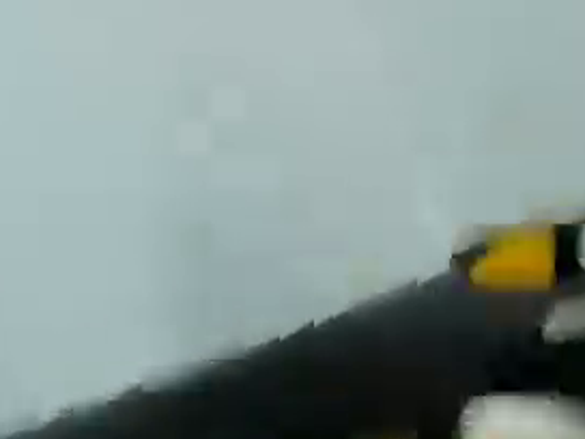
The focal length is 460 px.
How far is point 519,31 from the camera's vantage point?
27.36 inches

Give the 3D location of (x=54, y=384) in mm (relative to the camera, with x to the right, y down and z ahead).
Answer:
(-331, 202, 518)

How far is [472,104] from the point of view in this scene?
2.663 ft

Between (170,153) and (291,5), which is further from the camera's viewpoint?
(291,5)

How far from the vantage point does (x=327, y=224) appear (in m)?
0.741

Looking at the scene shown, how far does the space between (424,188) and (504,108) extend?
0.217 m

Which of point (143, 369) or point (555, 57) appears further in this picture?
point (555, 57)

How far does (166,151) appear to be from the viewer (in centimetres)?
62.9

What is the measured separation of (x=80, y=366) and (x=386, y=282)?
1.719ft

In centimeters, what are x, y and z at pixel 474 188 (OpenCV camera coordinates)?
(35.5, -6.4, 84.5)

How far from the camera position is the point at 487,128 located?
79.4 cm

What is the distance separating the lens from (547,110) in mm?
683

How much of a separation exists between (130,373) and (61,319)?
118 mm

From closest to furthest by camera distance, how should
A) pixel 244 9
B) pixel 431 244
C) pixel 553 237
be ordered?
pixel 553 237 → pixel 244 9 → pixel 431 244

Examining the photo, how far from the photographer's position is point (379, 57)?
829 millimetres

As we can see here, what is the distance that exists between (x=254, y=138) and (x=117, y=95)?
225 millimetres

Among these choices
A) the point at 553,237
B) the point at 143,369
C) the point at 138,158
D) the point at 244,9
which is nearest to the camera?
the point at 553,237

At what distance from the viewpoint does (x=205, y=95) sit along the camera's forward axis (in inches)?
26.14

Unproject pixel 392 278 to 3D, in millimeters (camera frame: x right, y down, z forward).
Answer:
(176, 105, 789)

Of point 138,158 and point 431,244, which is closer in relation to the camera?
point 138,158

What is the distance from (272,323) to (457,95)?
0.557 metres

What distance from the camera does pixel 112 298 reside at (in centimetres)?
57.4

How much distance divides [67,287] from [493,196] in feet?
2.454
